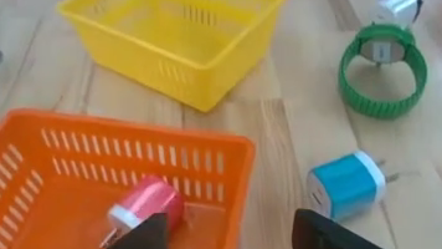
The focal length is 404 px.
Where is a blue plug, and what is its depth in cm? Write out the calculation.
Location: (345, 188)
Edge pixels: (312, 200), (383, 173)
Apparent size = √((383 − 312)² + (200 − 173)²) = 76 px
Actual size ≈ 4.3 cm
Distance from the camera = focal length × actual size / apparent size = 404 × 4.3 / 76 = 22.9 cm
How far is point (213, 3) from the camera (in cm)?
35.7
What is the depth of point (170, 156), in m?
0.237
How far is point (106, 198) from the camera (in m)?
0.266
